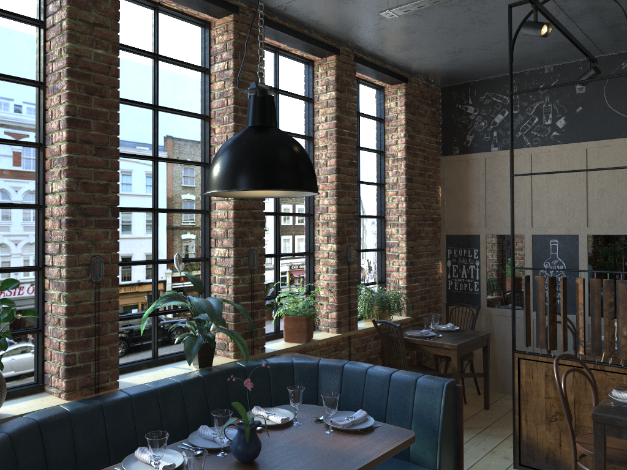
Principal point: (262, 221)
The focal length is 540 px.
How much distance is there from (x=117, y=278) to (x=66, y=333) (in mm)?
402

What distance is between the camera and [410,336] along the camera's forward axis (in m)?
4.94

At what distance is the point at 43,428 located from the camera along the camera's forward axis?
8.26ft

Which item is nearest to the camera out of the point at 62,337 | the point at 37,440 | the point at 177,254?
the point at 37,440

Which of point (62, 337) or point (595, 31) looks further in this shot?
point (595, 31)

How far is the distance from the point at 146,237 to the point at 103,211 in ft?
1.92

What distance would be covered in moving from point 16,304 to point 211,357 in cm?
121

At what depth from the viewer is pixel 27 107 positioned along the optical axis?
2.96 metres

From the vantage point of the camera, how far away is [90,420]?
270cm

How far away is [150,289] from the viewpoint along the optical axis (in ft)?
11.6

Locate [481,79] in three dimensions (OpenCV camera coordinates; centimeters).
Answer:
(234, -151, 578)

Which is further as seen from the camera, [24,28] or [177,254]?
[177,254]

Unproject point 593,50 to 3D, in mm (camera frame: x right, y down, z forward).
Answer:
(3005, -1550, 4900)

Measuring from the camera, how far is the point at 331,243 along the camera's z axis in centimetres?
464

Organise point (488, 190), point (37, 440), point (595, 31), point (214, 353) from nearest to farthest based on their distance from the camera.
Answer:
point (37, 440)
point (214, 353)
point (595, 31)
point (488, 190)

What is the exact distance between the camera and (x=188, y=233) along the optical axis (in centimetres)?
378

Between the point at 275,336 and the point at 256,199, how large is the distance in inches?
47.4

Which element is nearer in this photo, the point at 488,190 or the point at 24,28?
the point at 24,28

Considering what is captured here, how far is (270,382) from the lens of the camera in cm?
355

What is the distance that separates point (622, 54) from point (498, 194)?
5.41ft

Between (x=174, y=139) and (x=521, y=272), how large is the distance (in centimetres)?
384

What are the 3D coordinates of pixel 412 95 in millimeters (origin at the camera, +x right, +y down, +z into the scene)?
(1570, -1309, 5633)

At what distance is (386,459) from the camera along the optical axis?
2511 mm
